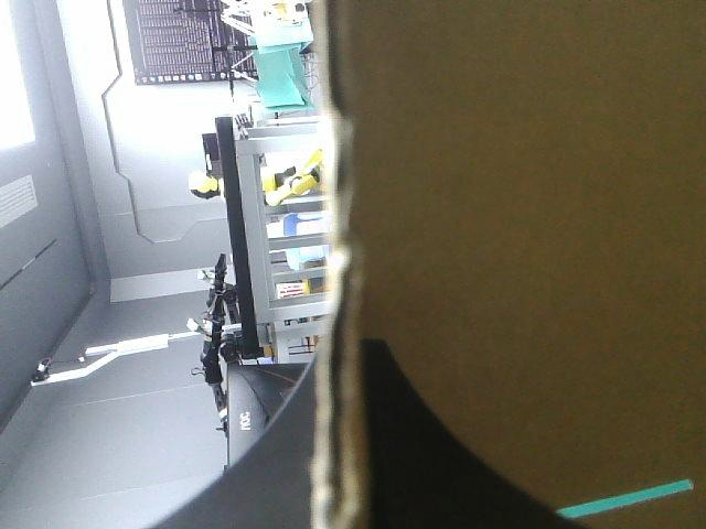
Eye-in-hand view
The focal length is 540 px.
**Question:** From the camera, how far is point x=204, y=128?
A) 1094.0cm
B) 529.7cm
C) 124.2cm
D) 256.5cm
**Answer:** B) 529.7cm

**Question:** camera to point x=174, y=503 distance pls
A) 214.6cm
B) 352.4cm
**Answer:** B) 352.4cm

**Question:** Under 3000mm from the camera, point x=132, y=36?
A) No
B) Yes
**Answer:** A) No

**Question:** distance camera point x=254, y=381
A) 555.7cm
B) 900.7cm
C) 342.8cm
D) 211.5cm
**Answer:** D) 211.5cm

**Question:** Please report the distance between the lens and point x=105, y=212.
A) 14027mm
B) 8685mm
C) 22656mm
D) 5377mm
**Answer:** D) 5377mm

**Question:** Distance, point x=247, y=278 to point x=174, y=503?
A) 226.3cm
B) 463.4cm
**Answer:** A) 226.3cm

